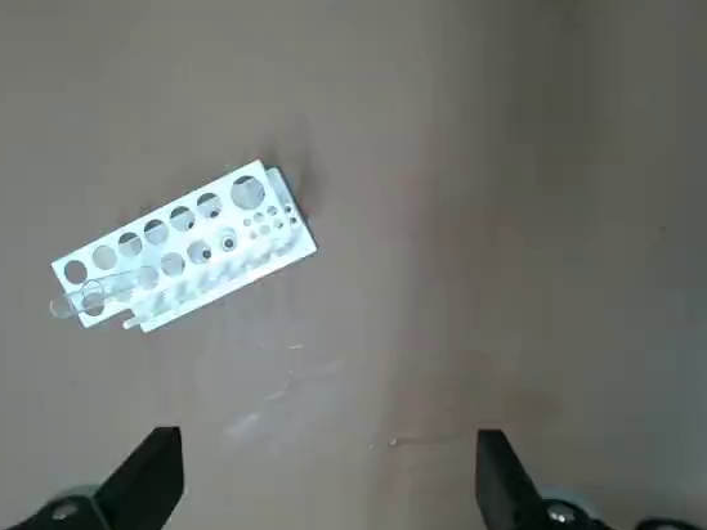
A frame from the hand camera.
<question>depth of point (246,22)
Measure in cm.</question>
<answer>52.6</answer>
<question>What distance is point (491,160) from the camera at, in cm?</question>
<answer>53.3</answer>
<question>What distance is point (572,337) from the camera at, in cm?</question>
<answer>55.3</answer>
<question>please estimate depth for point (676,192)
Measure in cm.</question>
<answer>52.9</answer>
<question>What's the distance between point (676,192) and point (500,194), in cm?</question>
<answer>18.9</answer>
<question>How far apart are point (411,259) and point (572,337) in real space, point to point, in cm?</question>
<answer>20.1</answer>
